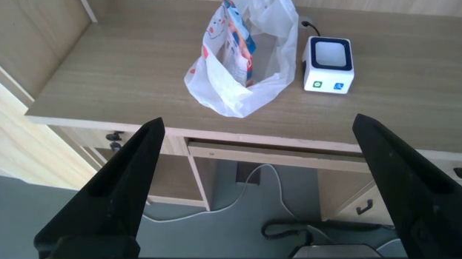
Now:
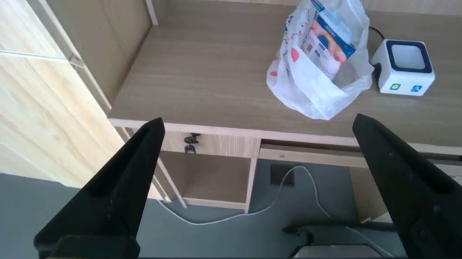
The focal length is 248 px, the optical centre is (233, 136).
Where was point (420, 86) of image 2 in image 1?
[342, 84]
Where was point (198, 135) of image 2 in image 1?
[121, 133]
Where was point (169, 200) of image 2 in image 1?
hidden
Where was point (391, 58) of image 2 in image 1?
[312, 56]
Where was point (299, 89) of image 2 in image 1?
[213, 86]
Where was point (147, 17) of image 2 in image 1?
[84, 14]
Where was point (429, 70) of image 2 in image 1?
[349, 68]
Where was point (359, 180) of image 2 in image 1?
[322, 178]
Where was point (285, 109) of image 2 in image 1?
[201, 106]
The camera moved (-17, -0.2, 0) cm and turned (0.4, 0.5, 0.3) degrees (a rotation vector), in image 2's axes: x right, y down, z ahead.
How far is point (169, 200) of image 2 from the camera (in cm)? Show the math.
Match in image 1: hidden, so can't triangulate
Depth ≈ 107.2 cm
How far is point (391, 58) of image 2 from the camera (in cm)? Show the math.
Match in image 1: (312, 56)
Lens distortion: small
Corrected for the turn = (312, 56) rotated by (-0.4, -0.5, -0.3) degrees = (309, 58)
Parallax in x = 309 - 391 = -82 px
Pixels from centre = 309 - 233 = 76 px
Depth = (focal length × move right - pixels from centre × move ahead) / parallax = (248 × (-17) - 76 × 0) / (-82) = (-4216 - 0) / (-82) = -4216 / (-82) = 51.4 cm
